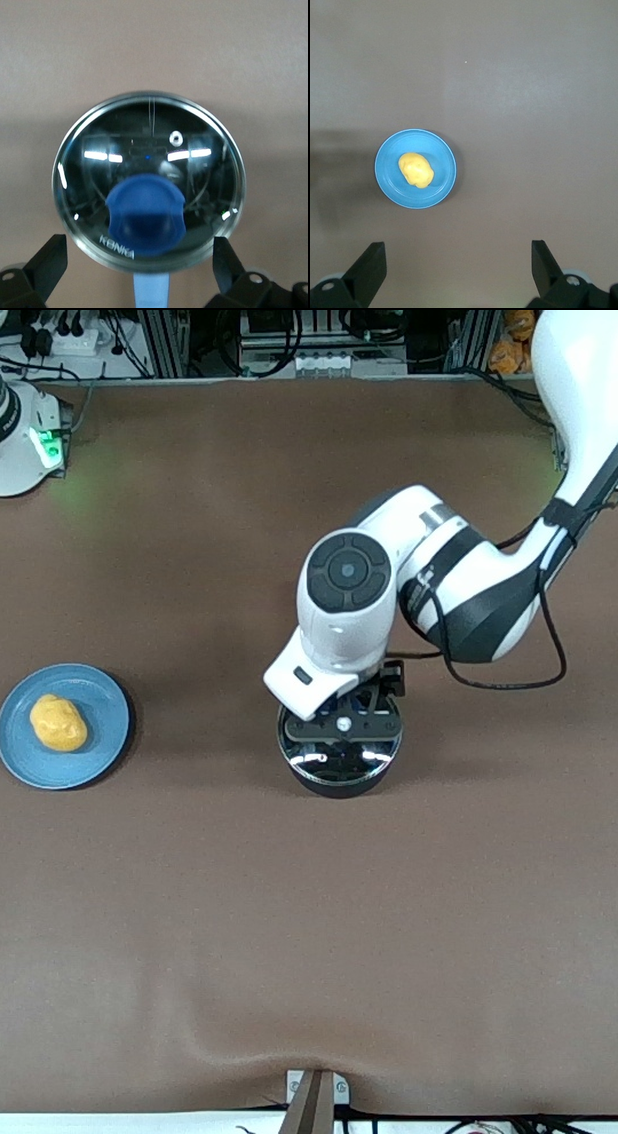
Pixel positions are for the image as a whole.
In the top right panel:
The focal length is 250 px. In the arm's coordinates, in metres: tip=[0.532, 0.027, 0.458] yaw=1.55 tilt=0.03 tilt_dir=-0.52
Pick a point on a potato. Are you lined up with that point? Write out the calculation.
Potato: at (416, 169)
Spot straight below the gripper: (471, 152)
Offset right in the image ≈ -0.127 m
Offset up in the image ≈ -0.030 m
Image right, in the arm's axes = (cos(yaw), sin(yaw)) = (cos(1.55), sin(1.55)) = (0.021, 1.000)
Image up, in the arm's axes = (-sin(yaw), cos(yaw)) = (-1.000, 0.021)
Move = offset right × image right + offset up × image up = -0.127 × (0.021, 1.000) + (-0.030) × (-1.000, 0.021) = (0.027, -0.128) m
New position = tip + move = (0.532, 0.027) + (0.027, -0.128) = (0.559, -0.101) m
Length of the move = √(0.027² + (-0.128)²) = 0.131 m
Lined up (within 0.02 m)? 0.131 ≥ 0.02, so no
